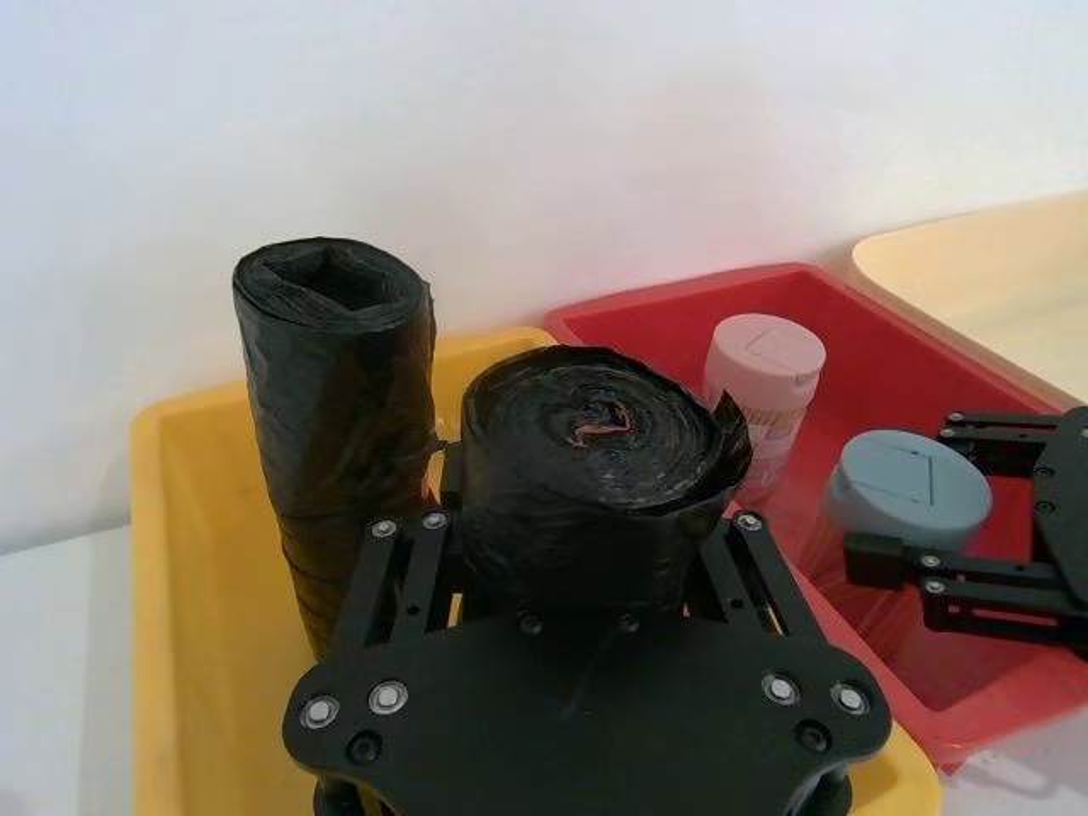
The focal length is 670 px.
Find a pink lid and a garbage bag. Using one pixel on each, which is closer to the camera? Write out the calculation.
Pink lid: pixel (765, 357), depth ~ 30.3 cm
Garbage bag: pixel (334, 315), depth ~ 15.8 cm
Depths: 15.8 < 30.3
Answer: garbage bag
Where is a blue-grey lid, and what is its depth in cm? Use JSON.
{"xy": [901, 485], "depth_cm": 23.6}
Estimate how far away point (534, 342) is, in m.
0.336
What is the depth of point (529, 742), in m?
0.097
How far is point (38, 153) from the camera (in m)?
0.210
